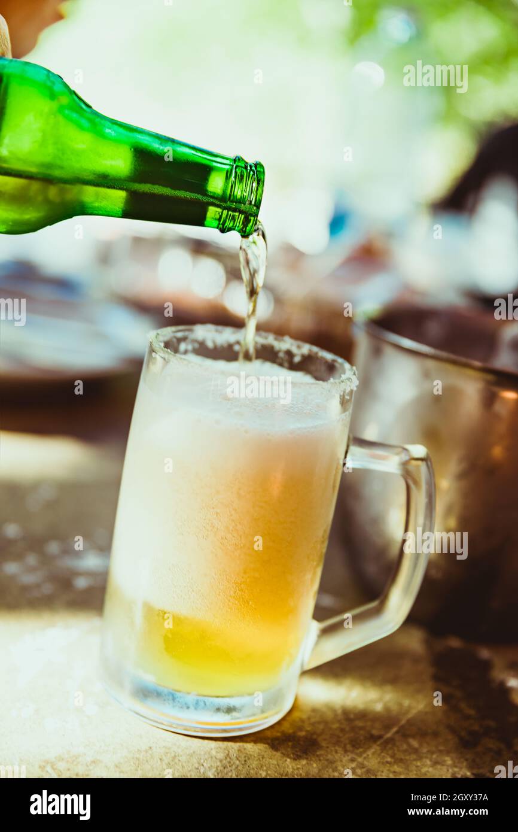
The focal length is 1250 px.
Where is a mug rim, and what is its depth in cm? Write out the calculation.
Position in the image: (261, 340)
Endpoints: (149, 334), (354, 369)
Apparent span = √((354 − 149)² + (369 − 334)²) = 208 px
Physical span ≈ 7.9 cm
Distance from the camera = focal length × physical span ÷ apparent span = 1250 × 7.9 ÷ 208 = 47.5 cm
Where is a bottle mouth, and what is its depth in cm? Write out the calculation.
Position in the image: (243, 197)
Endpoints: (238, 233), (250, 162)
Apparent span = √((250 − 238)² + (233 − 162)²) = 72 px
Physical span ≈ 2.6 cm
Distance from the camera = focal length × physical span ÷ apparent span = 1250 × 2.6 ÷ 72 = 45.1 cm
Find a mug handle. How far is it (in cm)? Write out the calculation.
Position in the image: (407, 561)
Endpoints: (351, 652), (416, 445)
Apparent span = √((416 − 351)² + (652 − 445)²) = 217 px
Physical span ≈ 8.3 cm
Distance from the camera = focal length × physical span ÷ apparent span = 1250 × 8.3 ÷ 217 = 47.8 cm
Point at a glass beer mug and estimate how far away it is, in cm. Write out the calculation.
Position in the image: (238, 531)
Endpoints: (202, 735), (272, 335)
Apparent span = √((272 − 202)² + (735 − 335)²) = 406 px
Physical span ≈ 14.4 cm
Distance from the camera = focal length × physical span ÷ apparent span = 1250 × 14.4 ÷ 406 = 44.3 cm
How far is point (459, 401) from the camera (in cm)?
51.2
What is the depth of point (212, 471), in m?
0.433
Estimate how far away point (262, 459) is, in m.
0.433
